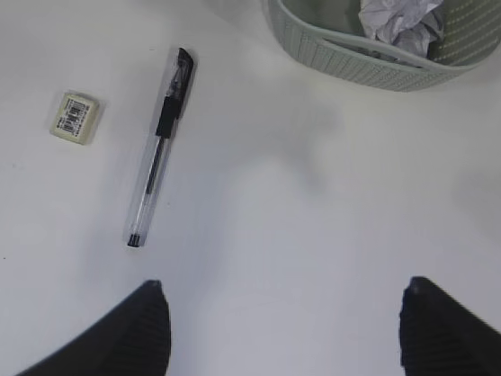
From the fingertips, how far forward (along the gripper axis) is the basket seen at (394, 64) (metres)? 0.179 m
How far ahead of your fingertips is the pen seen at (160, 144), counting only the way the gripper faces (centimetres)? 21.7 cm
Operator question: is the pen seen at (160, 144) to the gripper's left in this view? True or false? True
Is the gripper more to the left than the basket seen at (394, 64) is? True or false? True
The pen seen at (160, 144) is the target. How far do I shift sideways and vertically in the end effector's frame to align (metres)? Left: 0.087 m, then down: 0.025 m
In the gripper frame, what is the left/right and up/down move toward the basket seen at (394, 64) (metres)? Right: 0.071 m, then up: 0.036 m
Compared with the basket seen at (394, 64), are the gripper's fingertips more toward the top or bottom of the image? Bottom
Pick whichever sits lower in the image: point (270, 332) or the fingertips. Point (270, 332)
